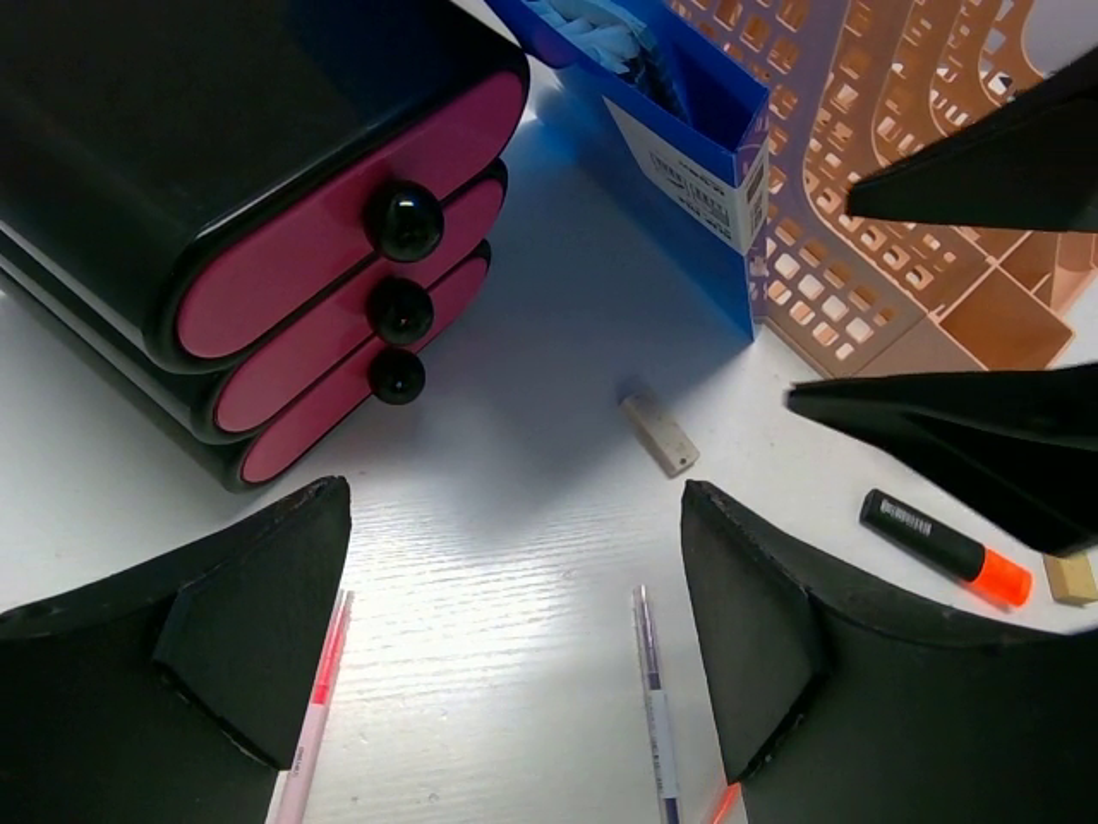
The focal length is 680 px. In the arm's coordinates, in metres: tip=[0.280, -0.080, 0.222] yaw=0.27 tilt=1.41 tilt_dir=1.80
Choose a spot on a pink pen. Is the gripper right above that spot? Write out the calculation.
Pink pen: pixel (295, 797)
Where the gripper would land: (427, 664)
Gap right in the image ≈ -0.053 m
Gap up in the image ≈ -0.058 m
Image right, in the arm's axes = (cos(yaw), sin(yaw)) = (cos(0.27), sin(0.27)) = (0.964, 0.267)
Image up, in the arm's axes = (-sin(yaw), cos(yaw)) = (-0.267, 0.964)
Move = gap right × image right + gap up × image up = -0.053 × (0.964, 0.267) + (-0.058) × (-0.267, 0.964) = (-0.036, -0.070) m
Target = tip + move = (0.280, -0.080) + (-0.036, -0.070) = (0.244, -0.150) m
Distance to move = √((-0.036)² + (-0.070)²) = 0.079 m
Lined up (within 0.02 m)? 0.079 ≥ 0.02, so no
